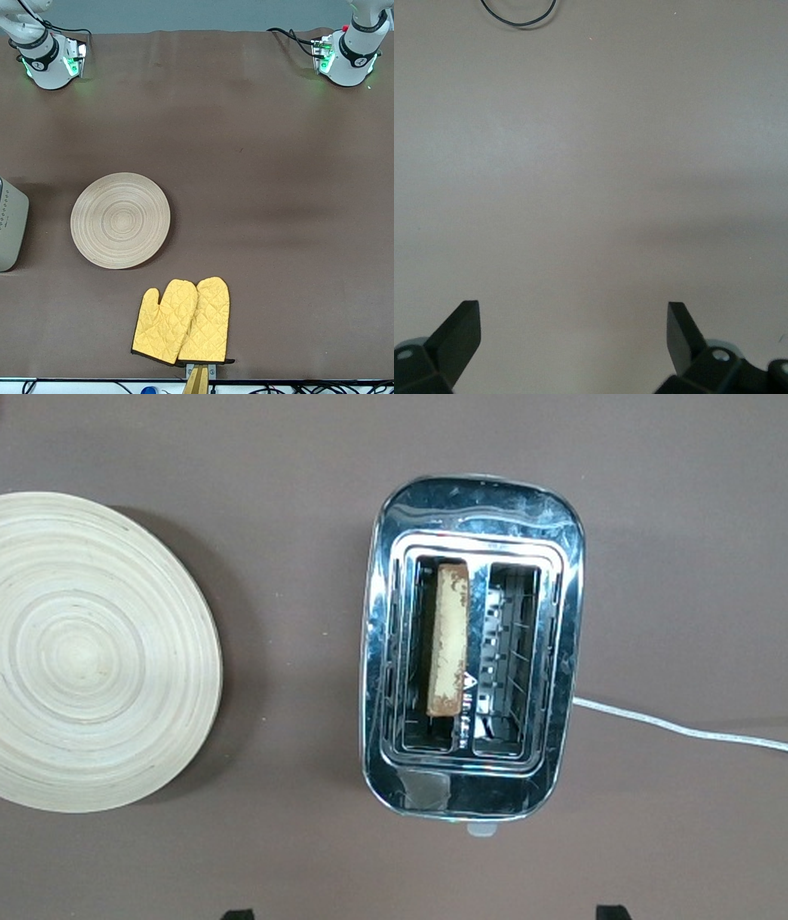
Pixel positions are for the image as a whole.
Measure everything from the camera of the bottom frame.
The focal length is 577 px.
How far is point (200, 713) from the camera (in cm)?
55.7
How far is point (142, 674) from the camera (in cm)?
56.5
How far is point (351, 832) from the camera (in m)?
0.619
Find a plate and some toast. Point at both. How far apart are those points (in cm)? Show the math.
Plate: pixel (83, 654), depth: about 56.3 cm
Toast: pixel (449, 639), depth: about 37.0 cm
Gap in the image plane: about 36.8 cm
Depth gap = 56.3 - 37.0 = 19.3 cm
Straight-line distance = sqrt(gap in the image plane^2 + depth gap^2) = sqrt(36.8^2 + 19.3^2) = 41.6 cm
